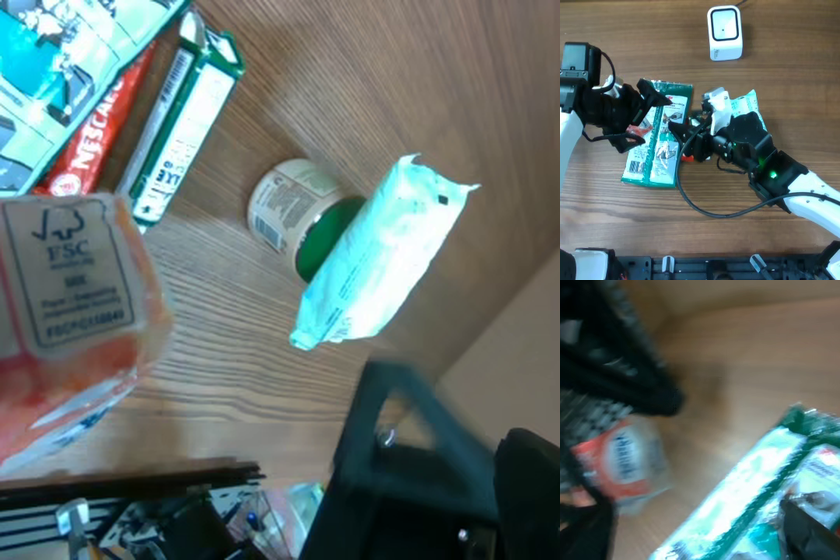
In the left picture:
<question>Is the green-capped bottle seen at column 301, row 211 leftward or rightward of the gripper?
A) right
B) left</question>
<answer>A)</answer>
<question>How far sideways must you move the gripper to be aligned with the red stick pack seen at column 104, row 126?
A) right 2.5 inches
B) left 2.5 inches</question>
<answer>B)</answer>
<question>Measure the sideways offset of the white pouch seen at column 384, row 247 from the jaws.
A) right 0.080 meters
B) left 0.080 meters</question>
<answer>A)</answer>
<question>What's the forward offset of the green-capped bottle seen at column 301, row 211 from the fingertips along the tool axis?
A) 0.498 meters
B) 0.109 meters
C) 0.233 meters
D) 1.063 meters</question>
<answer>C)</answer>
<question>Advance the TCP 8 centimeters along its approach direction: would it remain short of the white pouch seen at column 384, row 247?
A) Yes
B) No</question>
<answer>A)</answer>
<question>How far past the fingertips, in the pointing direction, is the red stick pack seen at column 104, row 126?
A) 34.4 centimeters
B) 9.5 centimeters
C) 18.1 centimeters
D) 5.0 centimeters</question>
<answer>C)</answer>
